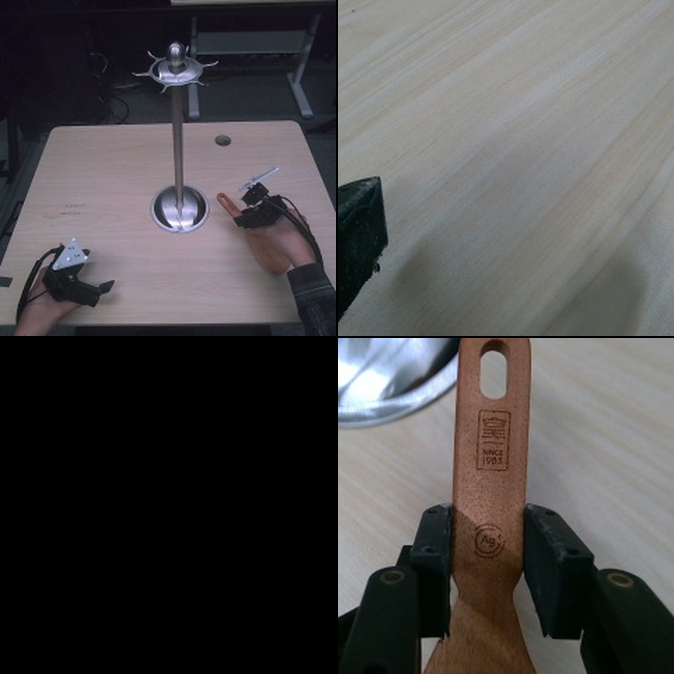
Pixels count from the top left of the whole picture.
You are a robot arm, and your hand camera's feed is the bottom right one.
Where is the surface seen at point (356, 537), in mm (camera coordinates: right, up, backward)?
(-72, -15, -138)

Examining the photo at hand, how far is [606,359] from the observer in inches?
6.67

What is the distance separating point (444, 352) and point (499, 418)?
0.090 metres

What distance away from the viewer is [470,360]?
9.4 centimetres

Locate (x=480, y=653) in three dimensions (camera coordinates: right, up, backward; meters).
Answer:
(-0.008, -0.043, -0.088)

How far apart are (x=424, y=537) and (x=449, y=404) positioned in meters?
0.100

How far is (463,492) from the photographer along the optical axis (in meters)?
0.094

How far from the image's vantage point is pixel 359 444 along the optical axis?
148 mm

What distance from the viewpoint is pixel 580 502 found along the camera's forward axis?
0.153m

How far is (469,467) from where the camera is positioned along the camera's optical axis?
0.309ft

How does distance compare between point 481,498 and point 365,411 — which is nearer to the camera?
point 481,498

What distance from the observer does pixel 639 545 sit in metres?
0.151

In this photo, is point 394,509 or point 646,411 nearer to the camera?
point 394,509

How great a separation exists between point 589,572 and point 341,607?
0.376 feet

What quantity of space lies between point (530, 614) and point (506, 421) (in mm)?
84

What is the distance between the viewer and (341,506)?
5.53 inches

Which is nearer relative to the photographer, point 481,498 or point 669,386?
point 481,498
